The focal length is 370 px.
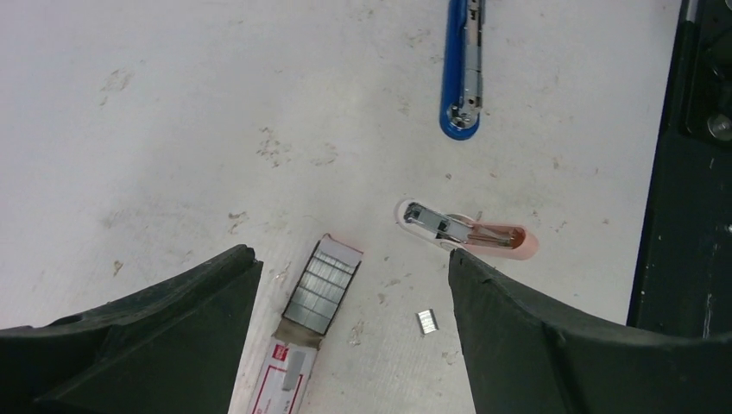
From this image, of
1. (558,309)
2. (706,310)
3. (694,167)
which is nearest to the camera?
(558,309)

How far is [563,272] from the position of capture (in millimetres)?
332

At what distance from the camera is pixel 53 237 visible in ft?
0.939

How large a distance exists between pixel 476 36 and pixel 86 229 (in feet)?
1.214

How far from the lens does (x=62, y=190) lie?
29.4 cm

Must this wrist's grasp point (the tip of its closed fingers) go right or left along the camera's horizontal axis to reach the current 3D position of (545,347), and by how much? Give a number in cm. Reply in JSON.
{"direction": "right", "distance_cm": 3.8}

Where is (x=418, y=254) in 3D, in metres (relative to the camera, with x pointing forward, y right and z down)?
(0.319, 0.046, 0.037)

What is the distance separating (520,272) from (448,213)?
82mm

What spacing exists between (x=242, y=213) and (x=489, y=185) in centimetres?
21.9

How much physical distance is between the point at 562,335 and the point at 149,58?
14.92 inches

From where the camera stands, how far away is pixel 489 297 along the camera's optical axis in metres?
0.097

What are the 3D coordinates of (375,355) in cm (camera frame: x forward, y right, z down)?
(29.7, 0.9, 11.5)

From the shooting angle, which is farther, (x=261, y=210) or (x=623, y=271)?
(x=623, y=271)

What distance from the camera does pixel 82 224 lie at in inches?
11.45

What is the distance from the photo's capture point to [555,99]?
0.370m

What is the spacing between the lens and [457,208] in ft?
1.092

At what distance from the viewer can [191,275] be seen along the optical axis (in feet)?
0.351

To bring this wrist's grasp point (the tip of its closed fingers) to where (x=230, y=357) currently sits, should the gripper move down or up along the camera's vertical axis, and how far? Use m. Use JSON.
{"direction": "down", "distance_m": 0.030}

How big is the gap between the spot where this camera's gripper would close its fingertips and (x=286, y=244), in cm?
16.9

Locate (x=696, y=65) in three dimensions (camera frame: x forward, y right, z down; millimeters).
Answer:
(391, 352, -154)

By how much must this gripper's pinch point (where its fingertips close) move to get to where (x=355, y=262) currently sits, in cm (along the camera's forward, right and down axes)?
(14.6, -0.2, 2.3)

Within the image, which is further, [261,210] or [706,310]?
[706,310]

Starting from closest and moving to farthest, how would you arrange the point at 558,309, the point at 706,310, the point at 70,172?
the point at 558,309
the point at 70,172
the point at 706,310

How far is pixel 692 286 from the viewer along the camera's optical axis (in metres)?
0.342

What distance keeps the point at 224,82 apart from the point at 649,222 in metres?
0.419

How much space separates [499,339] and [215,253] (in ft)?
0.845

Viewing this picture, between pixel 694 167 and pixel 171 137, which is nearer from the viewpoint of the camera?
pixel 171 137
